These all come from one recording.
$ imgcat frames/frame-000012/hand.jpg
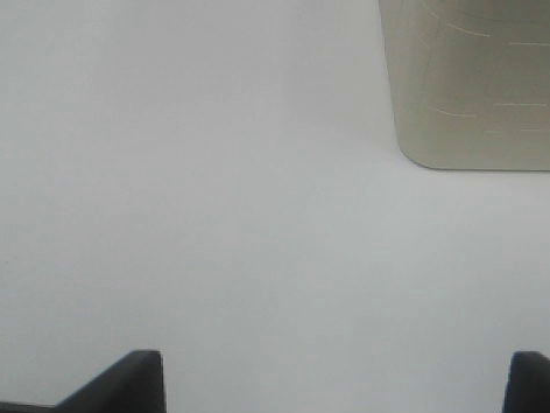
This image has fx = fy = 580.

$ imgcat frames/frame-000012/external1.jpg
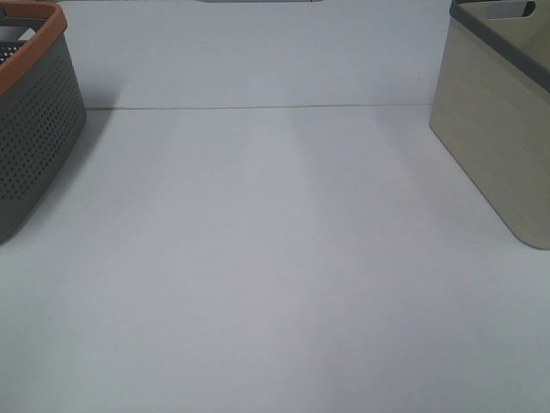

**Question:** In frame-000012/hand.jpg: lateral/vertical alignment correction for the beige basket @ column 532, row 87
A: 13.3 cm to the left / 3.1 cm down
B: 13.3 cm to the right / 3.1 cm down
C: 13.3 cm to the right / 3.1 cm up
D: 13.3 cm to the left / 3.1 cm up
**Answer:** C

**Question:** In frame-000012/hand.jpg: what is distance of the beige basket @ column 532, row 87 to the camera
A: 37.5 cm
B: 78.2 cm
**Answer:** A

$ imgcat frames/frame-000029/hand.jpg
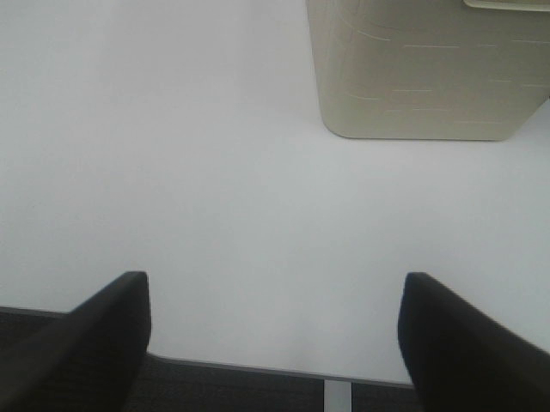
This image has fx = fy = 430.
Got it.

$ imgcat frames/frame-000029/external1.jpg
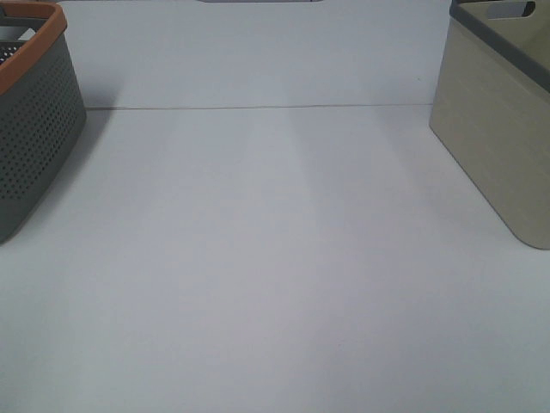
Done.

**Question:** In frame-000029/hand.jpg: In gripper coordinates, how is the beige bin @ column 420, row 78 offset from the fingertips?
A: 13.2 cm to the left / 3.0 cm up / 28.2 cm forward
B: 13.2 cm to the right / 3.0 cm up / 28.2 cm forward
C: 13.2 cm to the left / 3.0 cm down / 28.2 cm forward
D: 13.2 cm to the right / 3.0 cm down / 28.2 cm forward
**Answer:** B

